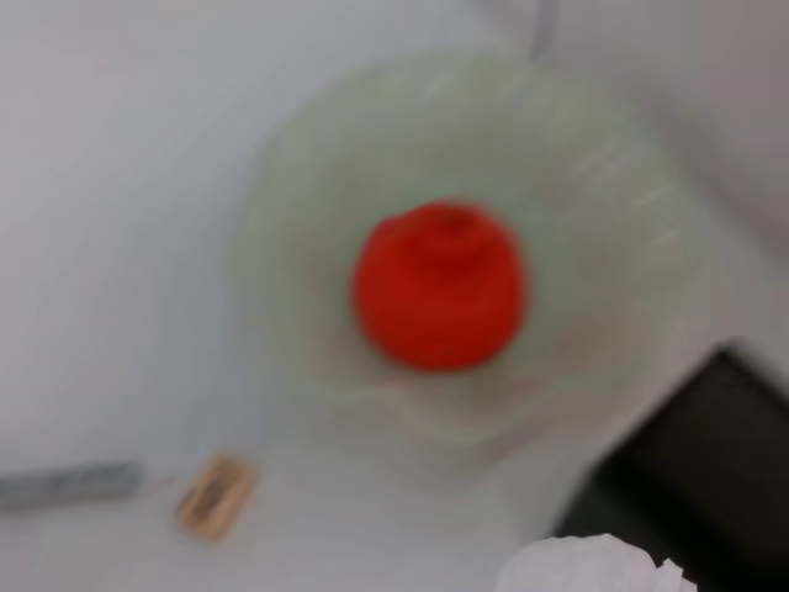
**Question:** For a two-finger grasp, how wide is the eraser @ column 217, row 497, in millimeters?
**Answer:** roughly 26mm

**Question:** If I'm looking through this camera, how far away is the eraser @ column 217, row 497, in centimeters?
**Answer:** roughly 32.7cm

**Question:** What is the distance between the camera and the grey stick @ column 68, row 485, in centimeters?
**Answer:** roughly 33.7cm

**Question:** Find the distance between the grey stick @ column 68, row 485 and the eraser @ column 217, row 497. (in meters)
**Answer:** roughly 0.070m

